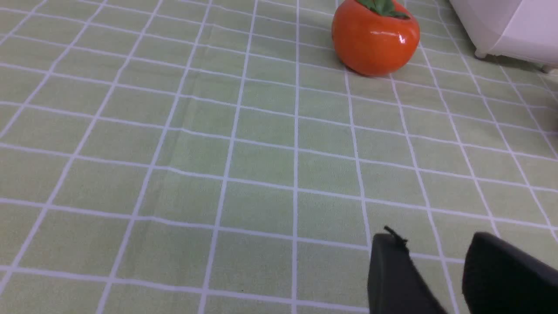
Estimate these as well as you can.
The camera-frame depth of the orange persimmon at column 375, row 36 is thirty-four centimetres.
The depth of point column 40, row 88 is twenty-eight centimetres.
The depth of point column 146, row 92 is thirty centimetres.
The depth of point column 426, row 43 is forty-eight centimetres.
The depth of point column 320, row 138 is thirty-one centimetres.
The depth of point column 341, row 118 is thirty-four centimetres.
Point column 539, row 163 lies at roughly thirty-five centimetres from the camera.
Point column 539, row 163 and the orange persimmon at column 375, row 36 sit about nineteen centimetres from each other.
